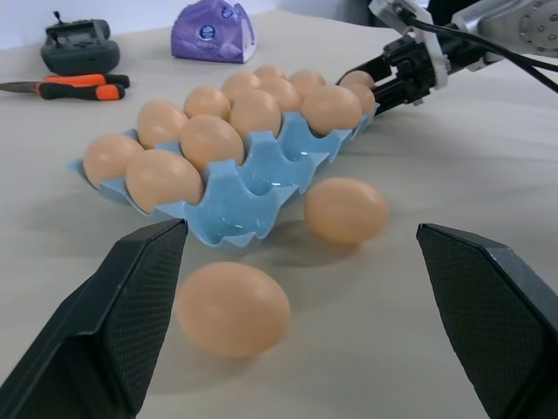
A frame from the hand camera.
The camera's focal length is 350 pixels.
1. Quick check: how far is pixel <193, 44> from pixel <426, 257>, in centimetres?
Estimated: 50 cm.
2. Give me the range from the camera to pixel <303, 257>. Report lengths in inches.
It's roughly 8 in from the lens.
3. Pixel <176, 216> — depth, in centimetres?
18 cm or so.
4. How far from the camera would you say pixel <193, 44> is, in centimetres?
Maybe 50 cm.
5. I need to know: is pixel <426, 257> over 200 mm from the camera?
no
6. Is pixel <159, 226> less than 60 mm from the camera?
no
